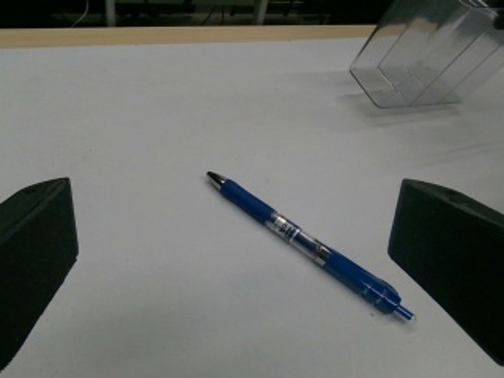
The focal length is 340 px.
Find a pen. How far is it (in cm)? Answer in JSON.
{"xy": [367, 285], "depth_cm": 19.4}
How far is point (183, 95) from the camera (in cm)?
32.1
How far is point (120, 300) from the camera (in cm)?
18.0
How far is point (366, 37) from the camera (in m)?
0.49
